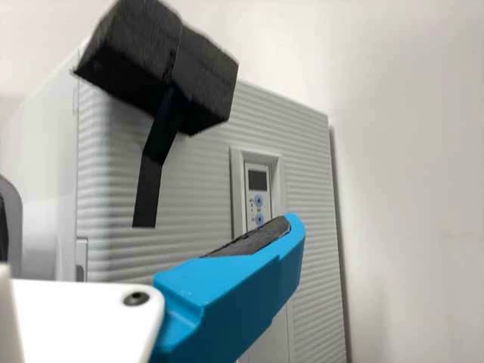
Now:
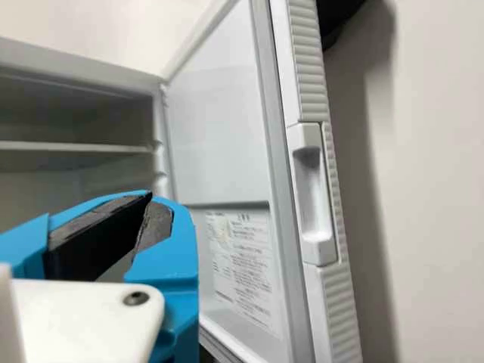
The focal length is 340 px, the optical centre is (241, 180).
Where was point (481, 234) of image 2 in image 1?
out of view
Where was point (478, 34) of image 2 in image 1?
out of view
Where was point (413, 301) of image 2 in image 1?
out of view
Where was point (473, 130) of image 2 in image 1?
out of view
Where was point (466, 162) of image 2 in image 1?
out of view
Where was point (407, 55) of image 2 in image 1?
out of view
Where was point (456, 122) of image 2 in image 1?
out of view
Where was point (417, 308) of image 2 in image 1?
out of view
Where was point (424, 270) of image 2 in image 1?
out of view
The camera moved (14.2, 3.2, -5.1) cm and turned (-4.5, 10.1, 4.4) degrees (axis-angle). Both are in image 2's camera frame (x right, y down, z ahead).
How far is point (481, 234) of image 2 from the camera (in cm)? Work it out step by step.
Same point in image 1: out of view, so can't triangulate
Depth by eye ≈ 20.2 cm
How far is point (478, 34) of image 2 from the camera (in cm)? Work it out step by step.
Same point in image 1: out of view, so can't triangulate
Depth by eye ≈ 19.5 cm
